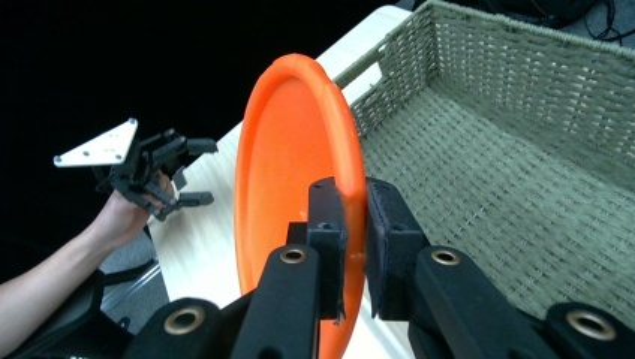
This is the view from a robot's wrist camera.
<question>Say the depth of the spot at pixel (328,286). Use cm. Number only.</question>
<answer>7.6</answer>
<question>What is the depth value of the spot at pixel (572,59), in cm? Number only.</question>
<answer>28.8</answer>
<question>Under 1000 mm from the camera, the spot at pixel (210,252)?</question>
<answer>Yes</answer>
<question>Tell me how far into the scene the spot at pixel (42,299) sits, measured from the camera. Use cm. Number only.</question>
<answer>44.9</answer>
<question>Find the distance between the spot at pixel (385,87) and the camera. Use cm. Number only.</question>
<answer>42.6</answer>
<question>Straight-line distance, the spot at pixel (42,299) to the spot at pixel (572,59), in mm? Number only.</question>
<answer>688</answer>
